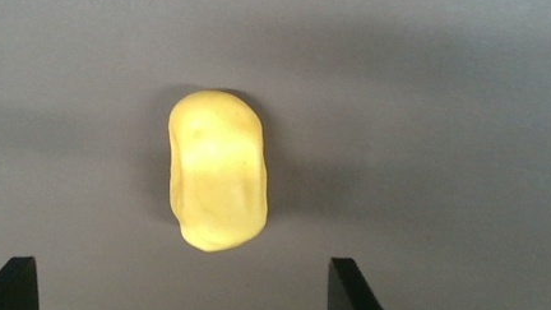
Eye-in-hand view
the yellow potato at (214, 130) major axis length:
0.085 m
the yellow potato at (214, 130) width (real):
0.051 m
